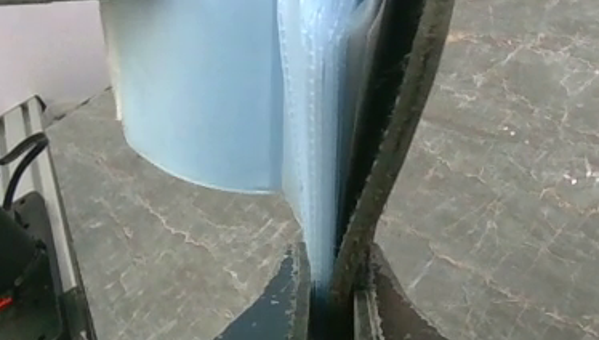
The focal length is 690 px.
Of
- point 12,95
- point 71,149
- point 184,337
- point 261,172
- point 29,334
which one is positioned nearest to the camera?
point 261,172

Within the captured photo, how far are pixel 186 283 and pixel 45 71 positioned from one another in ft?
1.401

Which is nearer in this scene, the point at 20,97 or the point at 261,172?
the point at 261,172

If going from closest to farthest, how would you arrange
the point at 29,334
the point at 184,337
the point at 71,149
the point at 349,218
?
the point at 349,218 → the point at 184,337 → the point at 29,334 → the point at 71,149

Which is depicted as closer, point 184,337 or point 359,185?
point 359,185

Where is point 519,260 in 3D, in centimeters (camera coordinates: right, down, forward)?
(11.6, 4.8, 35.7)

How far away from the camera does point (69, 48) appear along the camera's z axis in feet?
2.554

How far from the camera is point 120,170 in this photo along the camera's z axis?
59.6 centimetres

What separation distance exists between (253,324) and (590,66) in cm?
40.8

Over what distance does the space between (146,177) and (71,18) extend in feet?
0.934

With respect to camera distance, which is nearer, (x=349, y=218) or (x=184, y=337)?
(x=349, y=218)

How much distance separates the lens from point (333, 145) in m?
0.106

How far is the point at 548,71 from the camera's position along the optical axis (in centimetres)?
45.8

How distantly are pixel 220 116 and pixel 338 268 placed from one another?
0.196ft

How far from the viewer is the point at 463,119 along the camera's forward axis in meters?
0.460

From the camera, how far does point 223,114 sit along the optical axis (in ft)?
0.519

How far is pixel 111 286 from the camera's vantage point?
48.6 cm

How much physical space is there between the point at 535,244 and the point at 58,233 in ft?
1.227

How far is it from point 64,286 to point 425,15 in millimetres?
455

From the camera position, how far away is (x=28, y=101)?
78.4 cm

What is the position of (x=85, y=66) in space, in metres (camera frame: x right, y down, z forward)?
(-0.239, -0.116, 0.795)

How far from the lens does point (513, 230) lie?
0.374 m

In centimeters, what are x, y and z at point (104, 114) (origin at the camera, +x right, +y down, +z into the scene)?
(-18.8, -5.4, 68.8)
